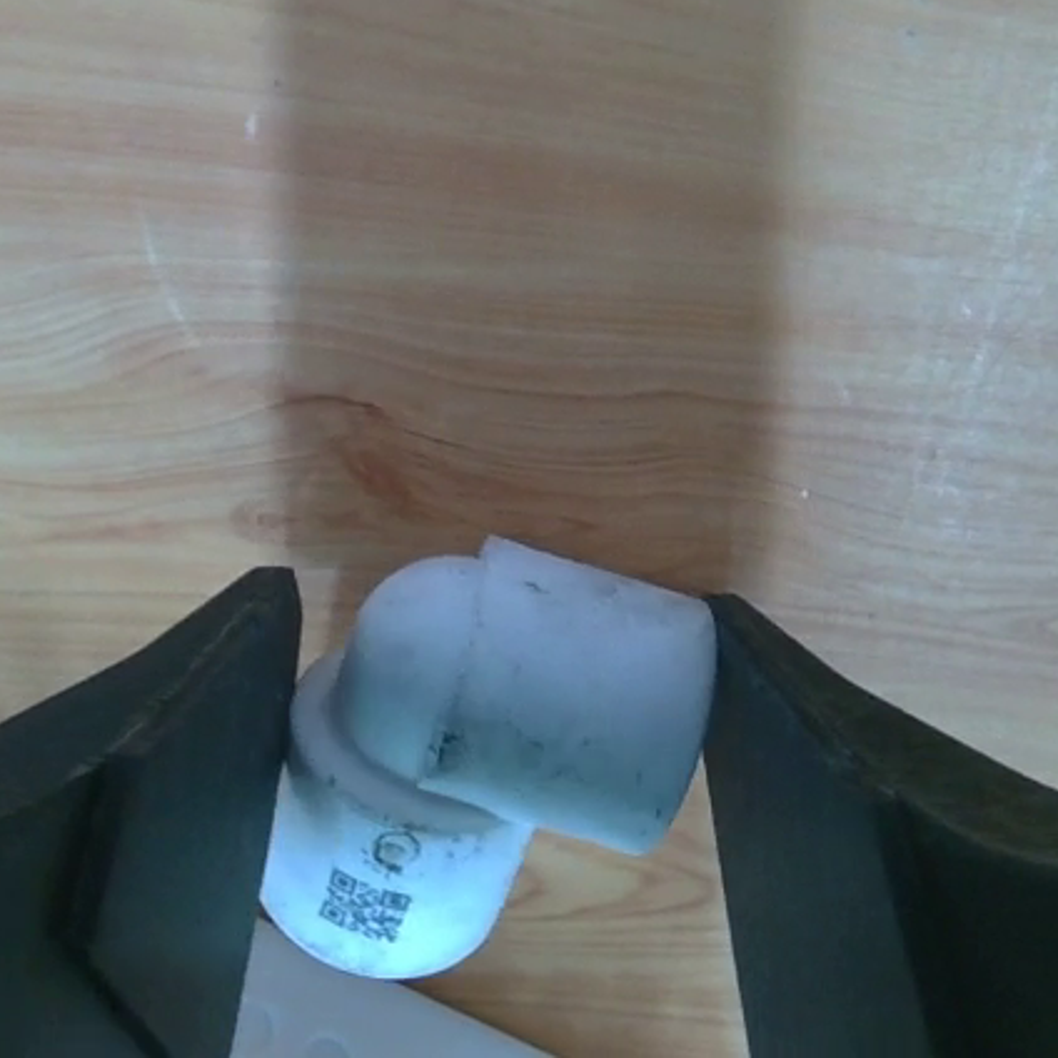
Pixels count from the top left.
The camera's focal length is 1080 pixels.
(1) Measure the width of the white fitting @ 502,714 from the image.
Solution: 4.6 centimetres.
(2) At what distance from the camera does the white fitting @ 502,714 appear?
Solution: 12.1 centimetres.
